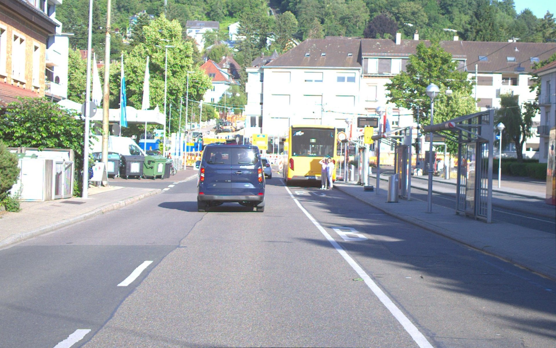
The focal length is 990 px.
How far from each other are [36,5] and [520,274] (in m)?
32.0

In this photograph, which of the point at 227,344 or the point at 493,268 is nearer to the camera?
the point at 227,344

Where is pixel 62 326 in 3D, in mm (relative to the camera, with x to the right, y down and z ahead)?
(-1957, 1416, 9101)

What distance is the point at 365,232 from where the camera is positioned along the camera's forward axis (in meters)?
21.5

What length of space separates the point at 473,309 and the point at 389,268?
12.6 feet

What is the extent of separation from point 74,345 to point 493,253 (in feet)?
35.6

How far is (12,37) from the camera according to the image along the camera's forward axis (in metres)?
40.8

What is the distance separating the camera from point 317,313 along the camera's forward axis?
10.2 m

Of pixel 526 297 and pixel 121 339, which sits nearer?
pixel 121 339

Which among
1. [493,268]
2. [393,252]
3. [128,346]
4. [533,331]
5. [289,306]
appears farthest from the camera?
[393,252]

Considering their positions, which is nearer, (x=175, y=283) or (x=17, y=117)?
(x=175, y=283)

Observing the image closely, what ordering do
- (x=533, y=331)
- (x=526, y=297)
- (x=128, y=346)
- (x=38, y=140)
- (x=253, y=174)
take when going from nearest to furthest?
(x=128, y=346)
(x=533, y=331)
(x=526, y=297)
(x=253, y=174)
(x=38, y=140)

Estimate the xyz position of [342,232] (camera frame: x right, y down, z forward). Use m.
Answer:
(1.42, 1.32, 21.25)

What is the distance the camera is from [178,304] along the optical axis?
34.8 ft

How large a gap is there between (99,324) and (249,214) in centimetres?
1873

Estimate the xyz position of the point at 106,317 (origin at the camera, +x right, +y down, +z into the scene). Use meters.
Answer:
(-1.64, 1.41, 9.61)

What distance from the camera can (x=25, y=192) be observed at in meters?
25.4

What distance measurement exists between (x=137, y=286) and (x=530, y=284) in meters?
5.14

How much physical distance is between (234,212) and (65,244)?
37.1ft

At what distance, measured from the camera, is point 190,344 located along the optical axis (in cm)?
828

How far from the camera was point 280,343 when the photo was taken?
8406 mm

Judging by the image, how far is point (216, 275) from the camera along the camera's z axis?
13.3 meters

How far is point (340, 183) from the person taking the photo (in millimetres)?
49760
